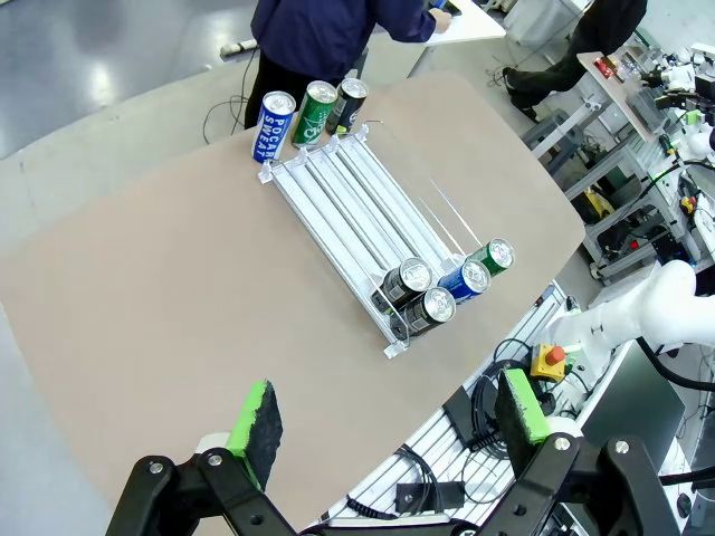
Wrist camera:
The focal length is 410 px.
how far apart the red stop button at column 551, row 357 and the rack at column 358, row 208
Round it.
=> Approx. 0.55 m
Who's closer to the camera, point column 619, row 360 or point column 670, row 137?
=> Point column 619, row 360
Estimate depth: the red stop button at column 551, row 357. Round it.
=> Approx. 0.84 m
